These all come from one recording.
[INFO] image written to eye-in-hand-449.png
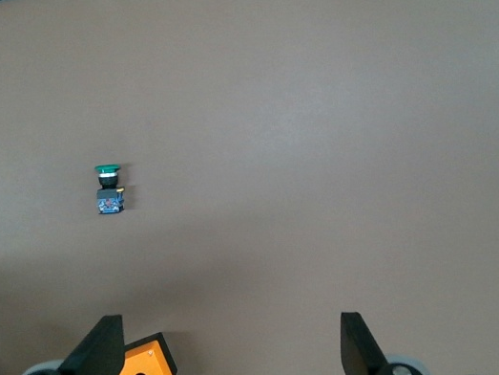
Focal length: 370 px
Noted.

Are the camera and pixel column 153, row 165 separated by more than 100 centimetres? no
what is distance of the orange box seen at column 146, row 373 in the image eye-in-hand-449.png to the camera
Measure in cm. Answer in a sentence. It's roughly 58.3 centimetres from the lens.
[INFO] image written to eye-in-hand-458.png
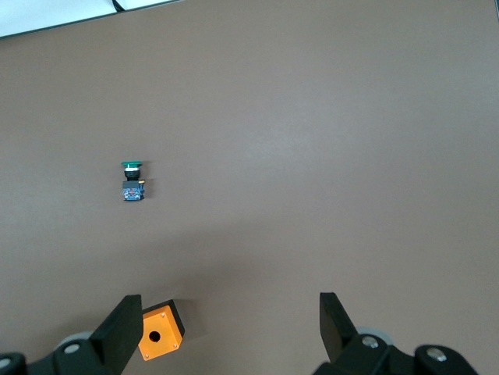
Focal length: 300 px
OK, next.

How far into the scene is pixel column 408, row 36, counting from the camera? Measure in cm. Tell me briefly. Somewhere near 62.0 centimetres.
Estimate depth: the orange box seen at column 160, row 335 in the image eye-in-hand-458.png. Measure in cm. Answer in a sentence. That's 58.2 centimetres.
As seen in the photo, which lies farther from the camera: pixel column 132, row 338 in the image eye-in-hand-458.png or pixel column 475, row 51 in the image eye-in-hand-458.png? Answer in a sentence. Pixel column 475, row 51 in the image eye-in-hand-458.png is farther.
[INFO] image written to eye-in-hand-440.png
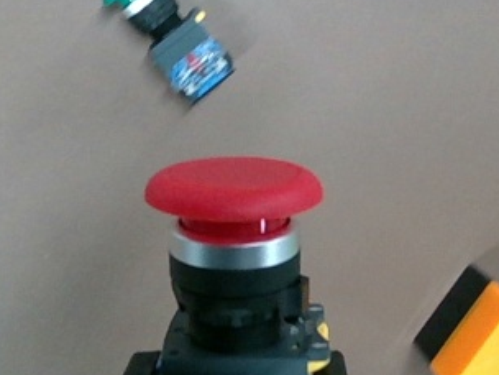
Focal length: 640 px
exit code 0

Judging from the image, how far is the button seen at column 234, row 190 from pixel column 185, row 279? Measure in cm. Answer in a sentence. My estimate is 2.2 centimetres.
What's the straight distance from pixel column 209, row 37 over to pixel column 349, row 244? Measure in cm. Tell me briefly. Looks like 16.6 centimetres.
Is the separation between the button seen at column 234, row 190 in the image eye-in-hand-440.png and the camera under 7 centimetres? no
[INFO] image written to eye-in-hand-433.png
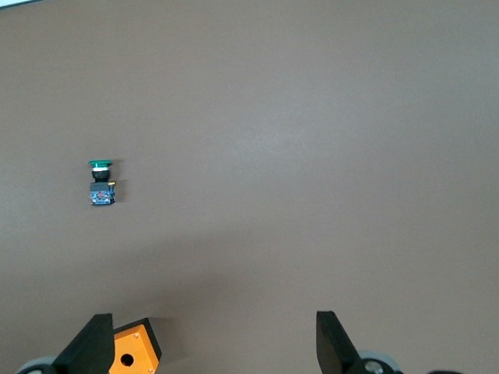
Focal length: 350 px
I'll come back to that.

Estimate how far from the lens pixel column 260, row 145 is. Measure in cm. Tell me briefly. 62.9 centimetres, roughly.
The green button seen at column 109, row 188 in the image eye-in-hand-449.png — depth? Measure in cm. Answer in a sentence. The camera is 60.1 centimetres from the green button seen at column 109, row 188 in the image eye-in-hand-449.png.
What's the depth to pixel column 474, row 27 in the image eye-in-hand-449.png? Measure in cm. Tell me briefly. 60.9 centimetres.
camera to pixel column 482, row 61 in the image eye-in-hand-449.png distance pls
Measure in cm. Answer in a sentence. Its depth is about 61.4 centimetres.
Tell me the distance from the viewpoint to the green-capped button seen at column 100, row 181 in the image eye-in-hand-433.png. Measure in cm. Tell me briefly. About 59.5 centimetres.
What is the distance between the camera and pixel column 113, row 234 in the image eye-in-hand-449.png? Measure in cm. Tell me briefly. Close to 63.2 centimetres.
